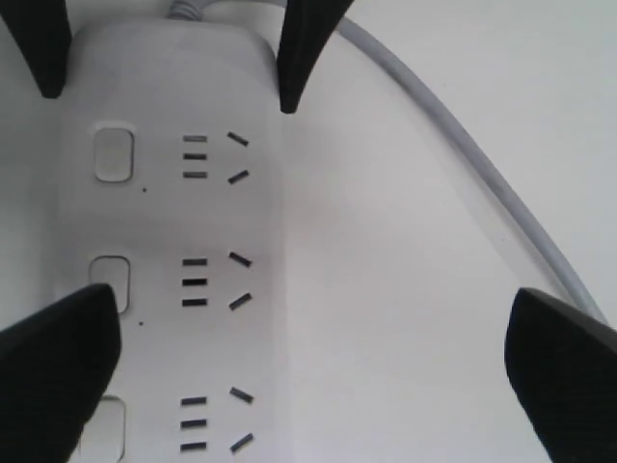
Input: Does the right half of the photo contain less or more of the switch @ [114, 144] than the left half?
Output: less
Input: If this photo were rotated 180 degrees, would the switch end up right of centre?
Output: yes
